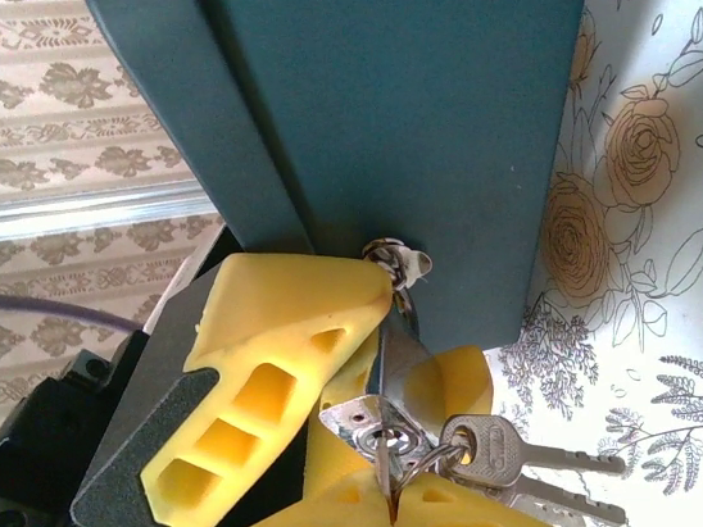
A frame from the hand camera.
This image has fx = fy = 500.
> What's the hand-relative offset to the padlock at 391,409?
0.0 cm left, 1.3 cm up, 0.9 cm forward
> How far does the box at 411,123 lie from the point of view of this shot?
9.8 cm
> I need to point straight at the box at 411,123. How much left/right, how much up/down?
0.4 cm right, 6.2 cm up
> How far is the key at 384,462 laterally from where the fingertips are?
0.2 cm left
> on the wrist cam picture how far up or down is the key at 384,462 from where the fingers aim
0.7 cm up
